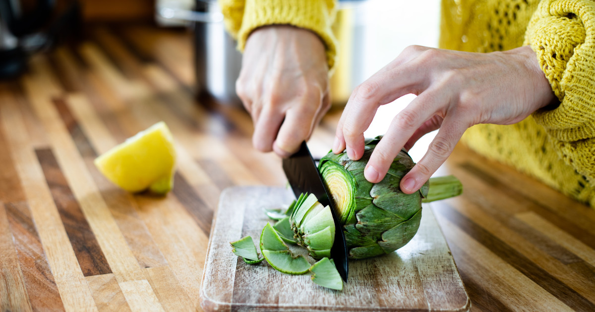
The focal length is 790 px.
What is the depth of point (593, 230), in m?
0.765
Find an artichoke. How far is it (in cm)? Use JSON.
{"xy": [378, 202], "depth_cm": 65.6}
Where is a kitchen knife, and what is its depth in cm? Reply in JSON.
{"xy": [315, 185], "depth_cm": 69.6}
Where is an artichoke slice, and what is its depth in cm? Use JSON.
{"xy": [313, 226], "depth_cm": 65.8}
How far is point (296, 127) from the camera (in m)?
0.732
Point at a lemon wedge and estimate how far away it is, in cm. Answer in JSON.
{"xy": [142, 161], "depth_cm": 77.6}
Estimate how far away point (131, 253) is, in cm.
69.6
